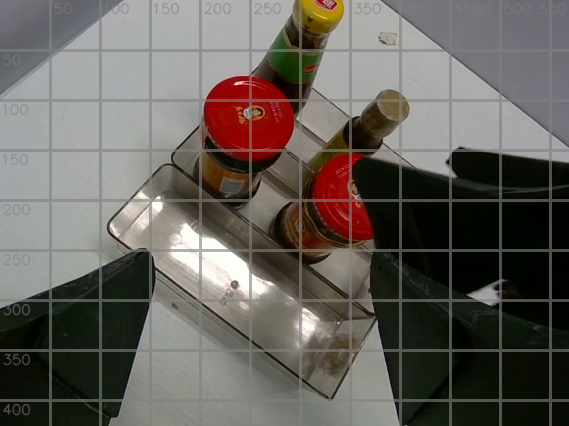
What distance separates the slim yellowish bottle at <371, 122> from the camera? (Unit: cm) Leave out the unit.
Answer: 30.3
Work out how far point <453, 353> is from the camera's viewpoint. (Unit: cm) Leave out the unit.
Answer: 7.8
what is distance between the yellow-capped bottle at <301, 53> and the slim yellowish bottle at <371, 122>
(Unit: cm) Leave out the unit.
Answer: 7.4
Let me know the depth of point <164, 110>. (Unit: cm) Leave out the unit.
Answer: 40.5
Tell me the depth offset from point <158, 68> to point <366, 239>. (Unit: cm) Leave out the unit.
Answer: -14.0
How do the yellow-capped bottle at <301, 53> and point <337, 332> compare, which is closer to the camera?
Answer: yellow-capped bottle at <301, 53>
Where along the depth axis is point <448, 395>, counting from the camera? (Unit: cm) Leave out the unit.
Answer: 8.1
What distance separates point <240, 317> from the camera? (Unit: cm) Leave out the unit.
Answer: 36.6
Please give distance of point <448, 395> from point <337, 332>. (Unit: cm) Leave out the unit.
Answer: 30.7
